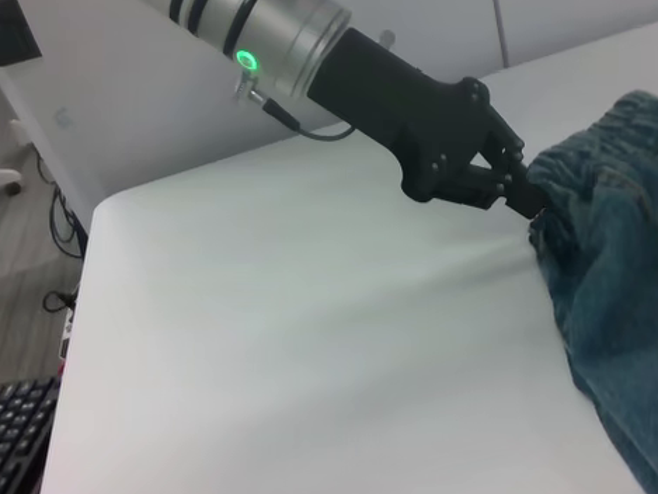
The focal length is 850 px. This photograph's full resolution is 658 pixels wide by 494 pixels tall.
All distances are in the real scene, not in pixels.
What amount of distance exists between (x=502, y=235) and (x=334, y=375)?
14.6 centimetres

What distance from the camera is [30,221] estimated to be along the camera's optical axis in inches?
105.69

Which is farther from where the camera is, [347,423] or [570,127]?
[570,127]

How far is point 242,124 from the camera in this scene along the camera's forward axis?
0.756 m

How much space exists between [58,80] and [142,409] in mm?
367

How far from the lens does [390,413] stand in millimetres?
402

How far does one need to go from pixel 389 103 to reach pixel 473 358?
132 mm

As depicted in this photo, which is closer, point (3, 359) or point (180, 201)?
point (180, 201)

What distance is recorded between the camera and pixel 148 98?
2.409ft

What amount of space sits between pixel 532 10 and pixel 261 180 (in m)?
0.279

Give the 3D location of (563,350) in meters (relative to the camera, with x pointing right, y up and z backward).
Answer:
(0.112, -0.049, -0.408)

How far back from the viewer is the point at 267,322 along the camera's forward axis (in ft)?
1.638

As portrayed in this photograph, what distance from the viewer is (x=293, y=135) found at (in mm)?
768

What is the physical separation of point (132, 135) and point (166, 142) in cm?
2.9

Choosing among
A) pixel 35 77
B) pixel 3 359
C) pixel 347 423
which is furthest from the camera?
pixel 3 359

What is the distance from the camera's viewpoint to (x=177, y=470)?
408mm

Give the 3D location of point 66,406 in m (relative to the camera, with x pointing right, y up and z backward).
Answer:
(-0.147, -0.089, -0.482)

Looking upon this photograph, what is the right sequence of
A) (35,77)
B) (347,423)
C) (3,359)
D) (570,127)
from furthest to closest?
(3,359) → (35,77) → (570,127) → (347,423)

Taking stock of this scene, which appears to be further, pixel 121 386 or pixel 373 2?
pixel 373 2

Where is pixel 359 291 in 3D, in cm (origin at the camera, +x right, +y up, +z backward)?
(1.8, -2.6, -50.1)

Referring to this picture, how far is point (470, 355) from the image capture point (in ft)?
1.386

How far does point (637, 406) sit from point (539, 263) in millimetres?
134

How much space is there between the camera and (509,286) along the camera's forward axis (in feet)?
1.523
